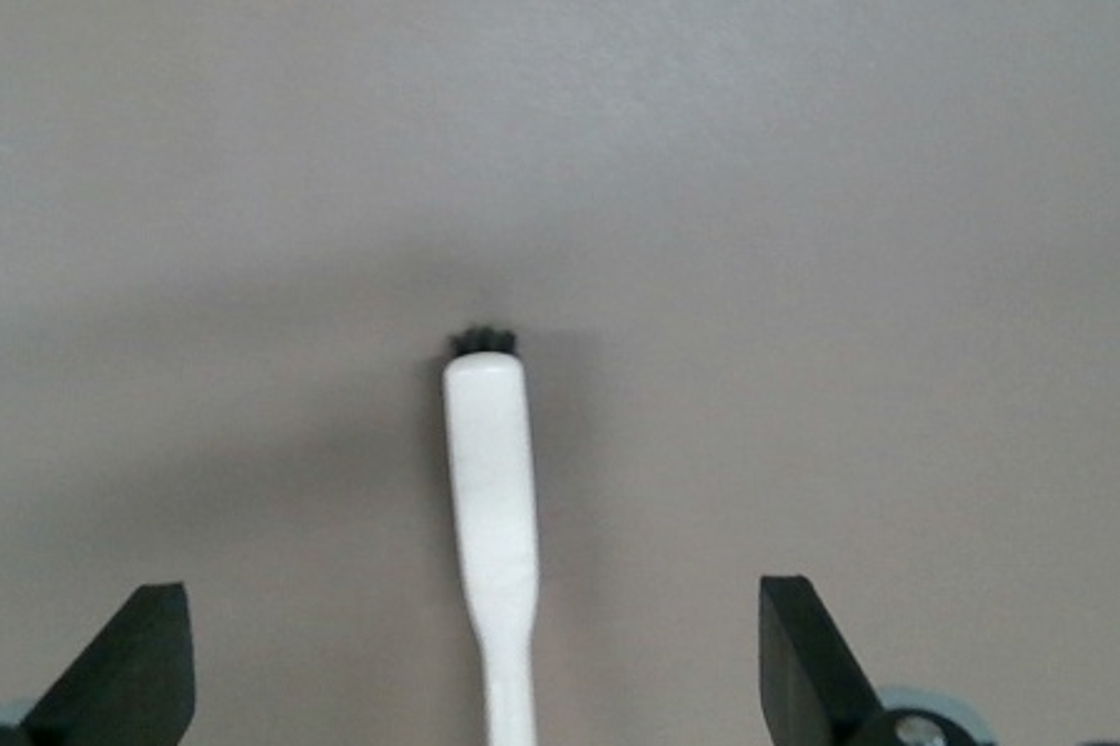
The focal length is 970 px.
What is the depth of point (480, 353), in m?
0.514
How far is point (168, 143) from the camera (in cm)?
50.3
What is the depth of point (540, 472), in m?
0.532
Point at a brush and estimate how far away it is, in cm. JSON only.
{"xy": [487, 395], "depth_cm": 47.2}
